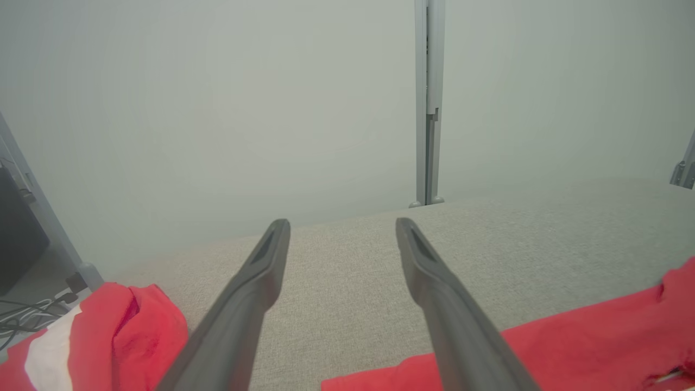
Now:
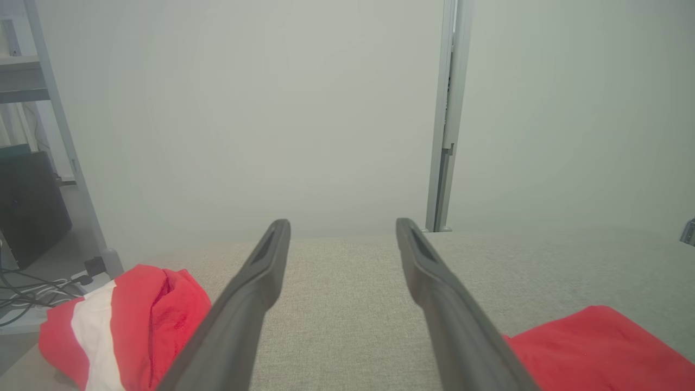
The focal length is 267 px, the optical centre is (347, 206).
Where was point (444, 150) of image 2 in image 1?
[428, 116]
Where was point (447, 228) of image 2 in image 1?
[439, 198]
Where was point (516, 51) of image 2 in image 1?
[496, 0]
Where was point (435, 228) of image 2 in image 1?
[427, 198]
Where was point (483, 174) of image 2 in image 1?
[471, 138]
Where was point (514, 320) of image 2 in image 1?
[526, 295]
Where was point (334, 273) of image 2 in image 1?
[325, 265]
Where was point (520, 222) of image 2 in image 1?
[512, 184]
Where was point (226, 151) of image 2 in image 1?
[193, 144]
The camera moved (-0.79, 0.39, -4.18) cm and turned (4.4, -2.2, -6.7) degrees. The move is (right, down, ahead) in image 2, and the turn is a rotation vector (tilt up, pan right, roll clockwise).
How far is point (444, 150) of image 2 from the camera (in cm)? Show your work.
Match in image 1: (428, 116)
Lens distortion: small
Corrected for the turn = (428, 116) rotated by (-4.4, 2.2, 6.7) degrees = (446, 148)
Disparity in x = 446 - 444 = 2 px, too small to triangulate
Estimated depth ~ 76.7 cm
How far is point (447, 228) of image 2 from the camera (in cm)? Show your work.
Match in image 1: (439, 198)
Lens distortion: small
Corrected for the turn = (439, 198) rotated by (-4.4, 2.2, 6.7) degrees = (450, 230)
Disparity in x = 450 - 447 = 3 px, too small to triangulate
Estimated depth ~ 84.5 cm
